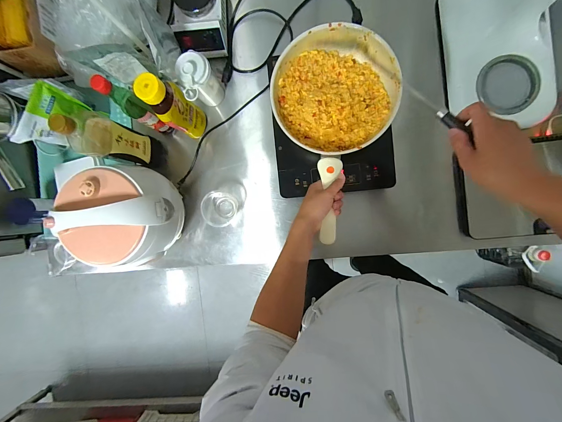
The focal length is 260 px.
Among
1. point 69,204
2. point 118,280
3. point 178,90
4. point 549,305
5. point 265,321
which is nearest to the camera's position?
point 265,321

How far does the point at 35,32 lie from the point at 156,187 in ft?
1.486

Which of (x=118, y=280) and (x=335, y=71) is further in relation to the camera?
(x=118, y=280)

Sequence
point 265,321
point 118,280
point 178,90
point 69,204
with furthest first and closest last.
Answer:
1. point 118,280
2. point 178,90
3. point 69,204
4. point 265,321

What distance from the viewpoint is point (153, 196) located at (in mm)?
535

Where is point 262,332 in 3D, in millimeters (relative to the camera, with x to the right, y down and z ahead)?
(-29, 188, 396)

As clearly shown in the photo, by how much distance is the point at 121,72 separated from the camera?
0.618 metres

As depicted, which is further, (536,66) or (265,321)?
(536,66)

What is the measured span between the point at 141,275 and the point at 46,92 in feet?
4.339

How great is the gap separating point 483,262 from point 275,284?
1.417 m

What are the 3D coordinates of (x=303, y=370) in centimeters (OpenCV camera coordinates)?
(2.4, 17.3, 27.8)

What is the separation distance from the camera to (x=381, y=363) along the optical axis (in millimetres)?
270

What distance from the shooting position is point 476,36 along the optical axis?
22.71 inches

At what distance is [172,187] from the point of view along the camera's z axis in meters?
0.622

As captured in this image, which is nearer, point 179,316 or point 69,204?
point 69,204

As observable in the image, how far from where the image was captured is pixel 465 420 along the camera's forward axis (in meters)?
0.188

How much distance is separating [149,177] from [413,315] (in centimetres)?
57.4

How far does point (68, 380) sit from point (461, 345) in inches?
96.21

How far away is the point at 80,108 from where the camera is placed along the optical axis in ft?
2.039

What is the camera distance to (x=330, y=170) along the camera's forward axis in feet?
1.760

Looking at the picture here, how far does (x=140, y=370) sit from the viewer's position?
1832 millimetres

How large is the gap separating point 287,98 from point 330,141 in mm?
138

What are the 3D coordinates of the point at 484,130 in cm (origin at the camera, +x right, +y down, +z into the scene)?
(25.5, -10.0, 32.0)
